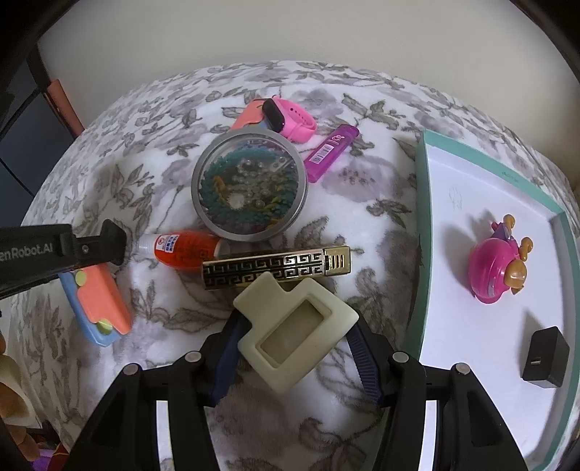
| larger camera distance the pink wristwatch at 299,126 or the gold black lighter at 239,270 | the pink wristwatch |
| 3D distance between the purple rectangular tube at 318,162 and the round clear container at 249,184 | 67mm |
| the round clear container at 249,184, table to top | 52mm |
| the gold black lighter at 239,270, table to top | 32mm |
